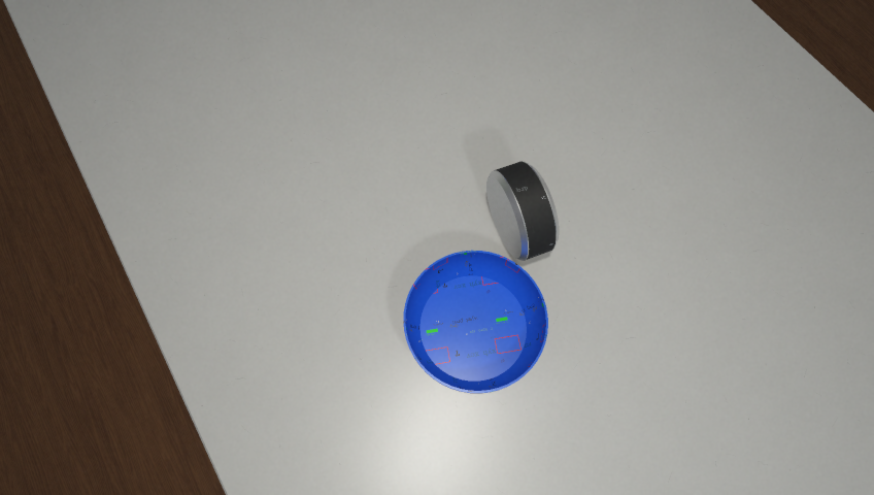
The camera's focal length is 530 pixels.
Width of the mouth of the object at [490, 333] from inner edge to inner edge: 11.9 centimetres
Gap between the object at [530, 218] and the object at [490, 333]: 0.6 centimetres
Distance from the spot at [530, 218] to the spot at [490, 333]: 11.4 centimetres
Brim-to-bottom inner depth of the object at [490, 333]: 3.4 centimetres
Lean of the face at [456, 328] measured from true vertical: 90°
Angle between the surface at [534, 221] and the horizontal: 36°
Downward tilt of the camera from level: 70°
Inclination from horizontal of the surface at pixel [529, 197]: 8°
